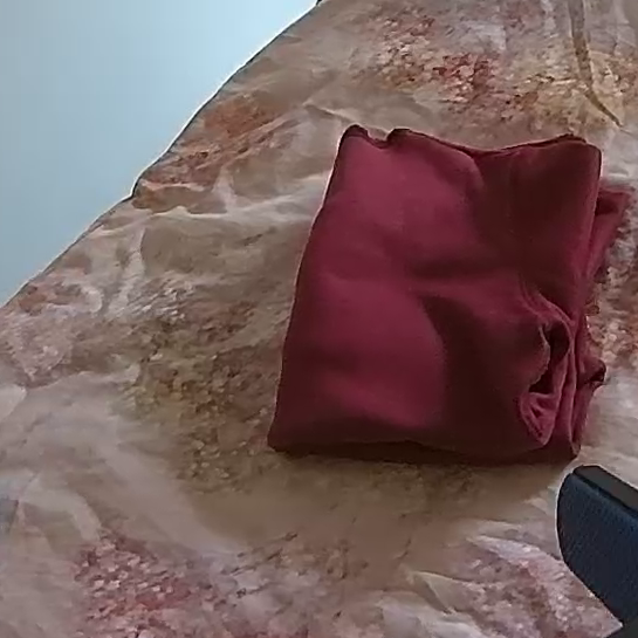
If only the left half of the picture were kept, would the part of the cloth at (437, 331) be cropped out?
Yes.
A card covers exactly one half of the image, right or left. Which half must it be if the part of the cloth at (437, 331) is hidden?
Right.
